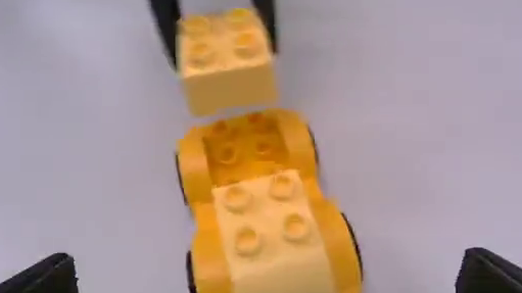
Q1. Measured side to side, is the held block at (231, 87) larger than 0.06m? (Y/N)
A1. N.

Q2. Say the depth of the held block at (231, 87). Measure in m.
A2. About 0.140m.

